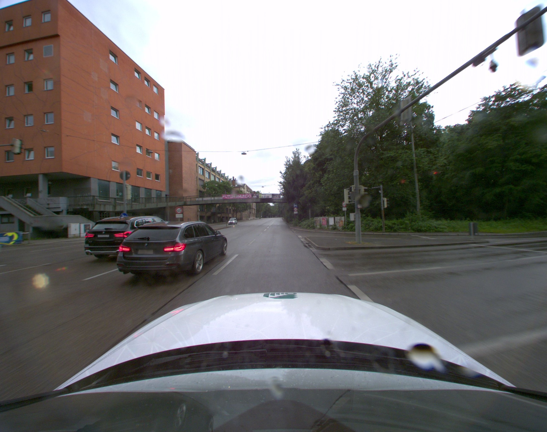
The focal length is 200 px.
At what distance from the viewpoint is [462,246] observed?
1014cm

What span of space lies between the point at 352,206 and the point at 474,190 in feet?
53.7

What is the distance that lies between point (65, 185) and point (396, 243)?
38.1 metres

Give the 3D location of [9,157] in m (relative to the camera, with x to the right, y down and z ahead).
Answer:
(-32.32, -6.80, 24.72)

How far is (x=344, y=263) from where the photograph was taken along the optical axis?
264 inches

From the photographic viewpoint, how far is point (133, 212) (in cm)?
3308

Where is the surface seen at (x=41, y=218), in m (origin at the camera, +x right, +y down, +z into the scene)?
(-23.53, 0.32, 20.44)

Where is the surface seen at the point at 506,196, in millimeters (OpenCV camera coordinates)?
(27059, -2172, 24154)

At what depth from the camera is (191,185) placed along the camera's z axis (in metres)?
50.2

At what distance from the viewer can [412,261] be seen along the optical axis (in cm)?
713

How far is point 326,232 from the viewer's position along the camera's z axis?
2081 centimetres

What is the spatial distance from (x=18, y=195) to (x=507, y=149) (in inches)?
2540

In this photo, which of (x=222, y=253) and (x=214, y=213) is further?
(x=214, y=213)

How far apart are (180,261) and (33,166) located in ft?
110

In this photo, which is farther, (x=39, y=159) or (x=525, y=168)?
(x=39, y=159)

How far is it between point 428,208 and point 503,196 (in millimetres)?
7506

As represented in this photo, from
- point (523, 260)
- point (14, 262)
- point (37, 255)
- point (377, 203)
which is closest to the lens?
point (523, 260)

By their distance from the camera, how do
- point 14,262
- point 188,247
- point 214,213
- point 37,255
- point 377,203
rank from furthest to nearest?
point 214,213 > point 377,203 > point 37,255 > point 14,262 > point 188,247

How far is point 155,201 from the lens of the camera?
3327cm

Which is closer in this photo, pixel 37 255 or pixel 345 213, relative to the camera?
pixel 37 255

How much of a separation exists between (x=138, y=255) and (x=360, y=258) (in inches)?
272

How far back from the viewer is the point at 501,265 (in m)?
6.49

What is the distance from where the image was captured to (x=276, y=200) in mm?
42871
